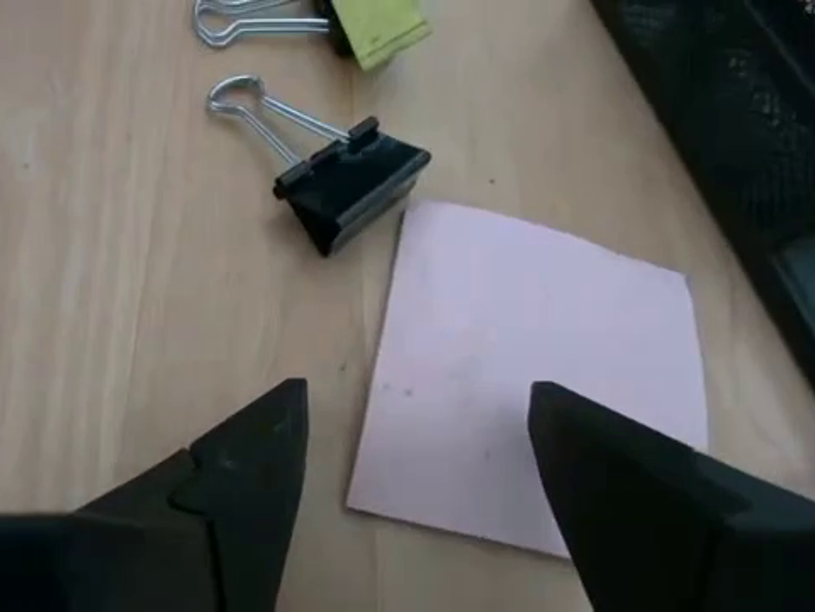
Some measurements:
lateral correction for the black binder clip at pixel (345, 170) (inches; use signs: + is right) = -0.6
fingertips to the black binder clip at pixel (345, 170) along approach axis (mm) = 23
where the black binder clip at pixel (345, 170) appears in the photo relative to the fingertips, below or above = above
